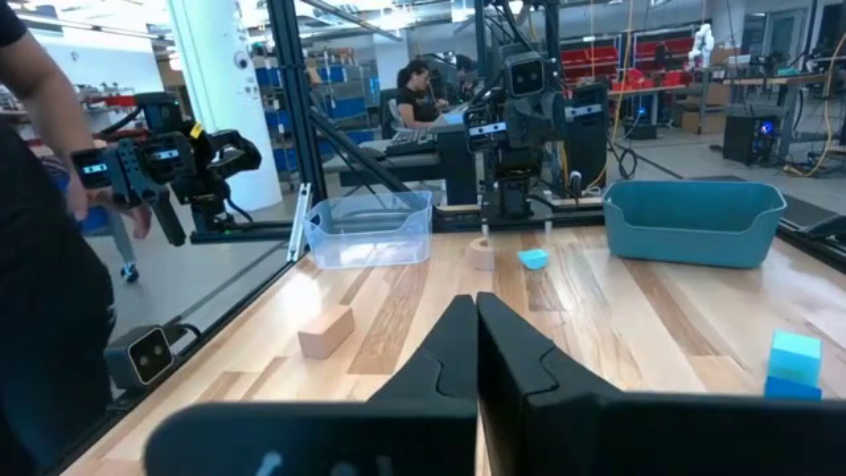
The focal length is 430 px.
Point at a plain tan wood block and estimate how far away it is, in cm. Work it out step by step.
Position in the image: (331, 328)
Endpoints: (303, 351), (352, 315)
Apparent size = √((352 - 303)² + (351 - 315)²) = 61 px
Actual size ≈ 6.4 cm
Depth = focal length × actual size / apparent size = 430 × 6.4 / 61 = 45.1 cm
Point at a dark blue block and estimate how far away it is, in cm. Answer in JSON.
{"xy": [776, 385], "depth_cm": 31.9}
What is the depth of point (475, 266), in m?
0.61
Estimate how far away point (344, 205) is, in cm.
79.0
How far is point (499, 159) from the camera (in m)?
0.71
